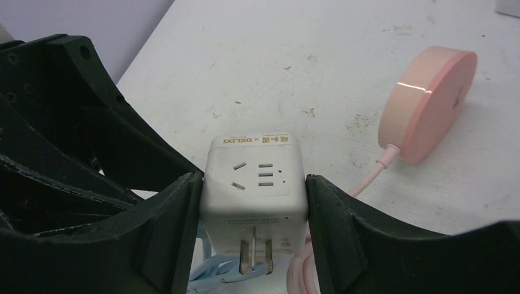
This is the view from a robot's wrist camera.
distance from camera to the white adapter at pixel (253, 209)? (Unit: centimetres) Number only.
13.0
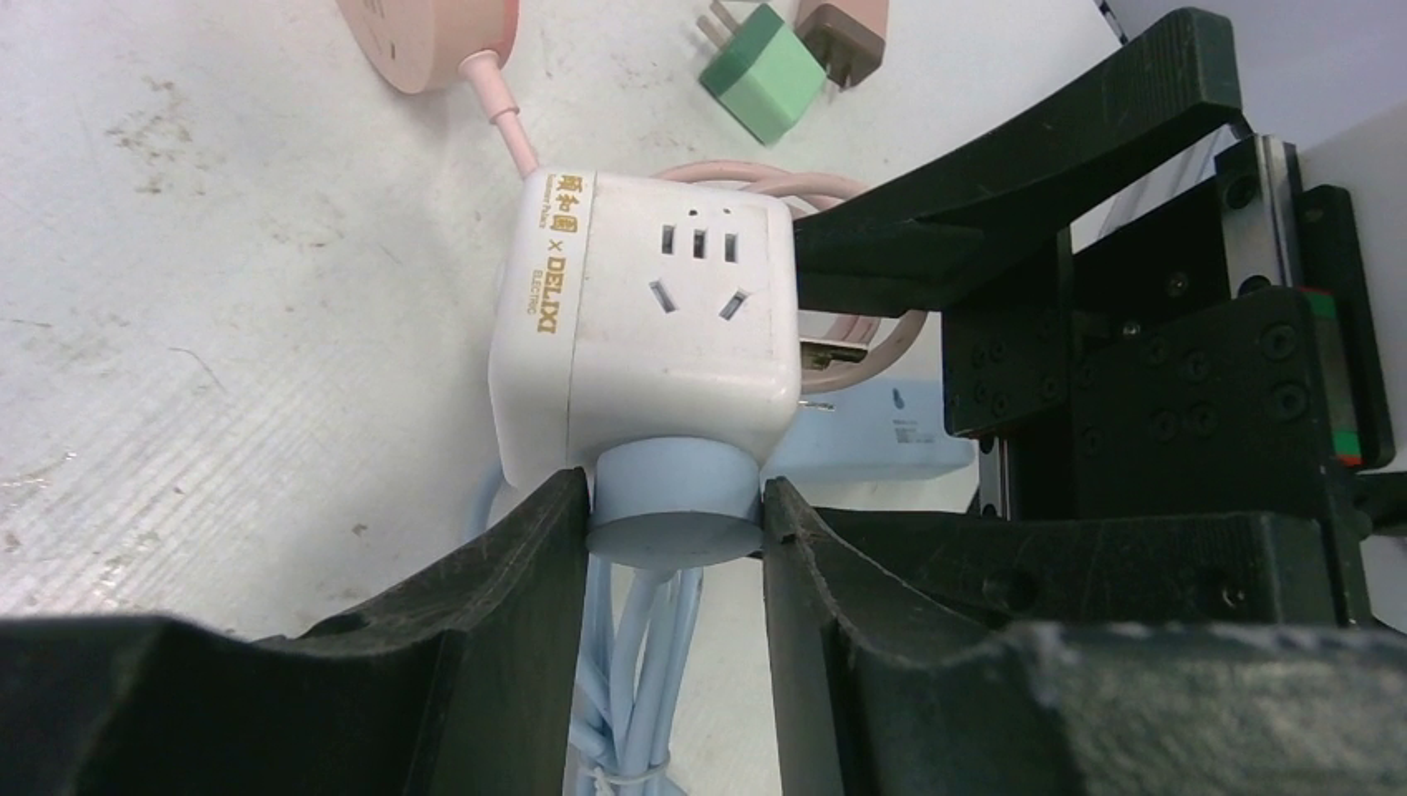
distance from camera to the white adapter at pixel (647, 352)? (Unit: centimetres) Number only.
13.2
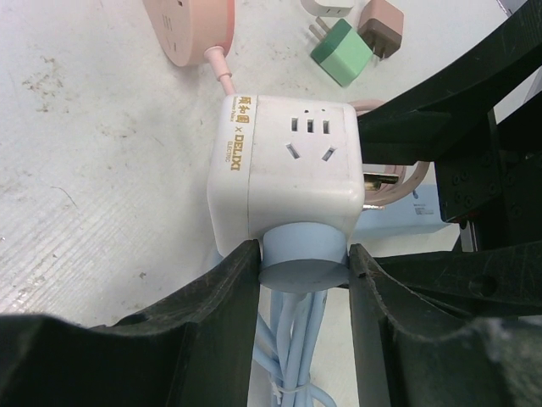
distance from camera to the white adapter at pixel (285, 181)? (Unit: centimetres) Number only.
13.1
